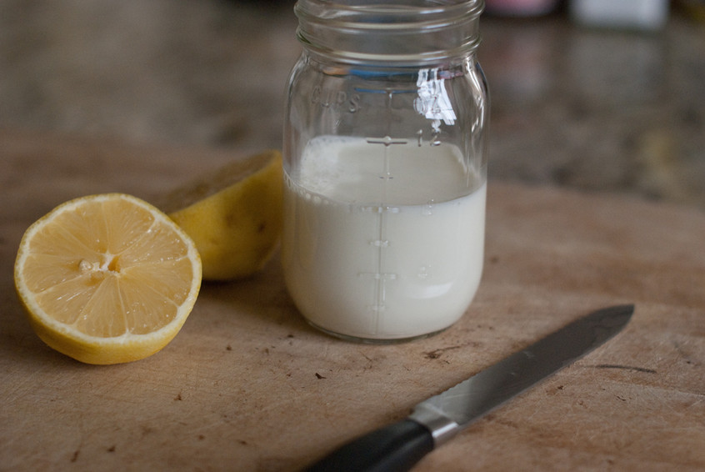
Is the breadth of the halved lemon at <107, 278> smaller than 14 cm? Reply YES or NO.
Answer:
YES
